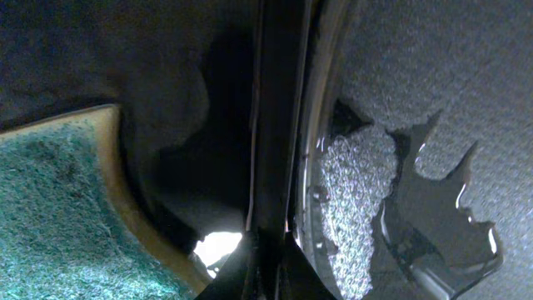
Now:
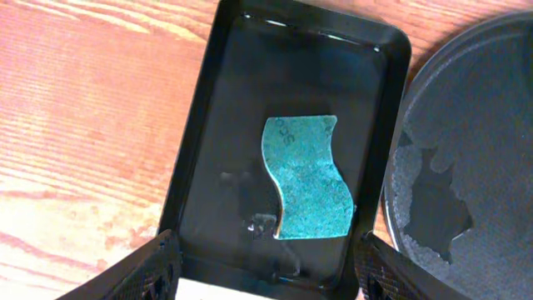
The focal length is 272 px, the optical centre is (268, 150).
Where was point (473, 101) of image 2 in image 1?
out of view
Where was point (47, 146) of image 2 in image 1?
out of view
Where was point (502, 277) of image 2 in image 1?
out of view
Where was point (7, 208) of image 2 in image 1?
out of view
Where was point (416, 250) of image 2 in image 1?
out of view
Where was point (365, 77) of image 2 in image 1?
out of view
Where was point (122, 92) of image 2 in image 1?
out of view
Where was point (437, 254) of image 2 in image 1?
out of view
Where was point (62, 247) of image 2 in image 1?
out of view
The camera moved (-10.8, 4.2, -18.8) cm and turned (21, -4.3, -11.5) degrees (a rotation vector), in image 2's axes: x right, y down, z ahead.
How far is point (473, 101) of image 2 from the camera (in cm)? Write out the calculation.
Match in image 1: out of view, so can't triangulate
Depth by eye ~ 28.7 cm
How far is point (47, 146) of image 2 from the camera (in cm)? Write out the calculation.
Match in image 1: out of view, so can't triangulate
Depth by eye ~ 27.6 cm
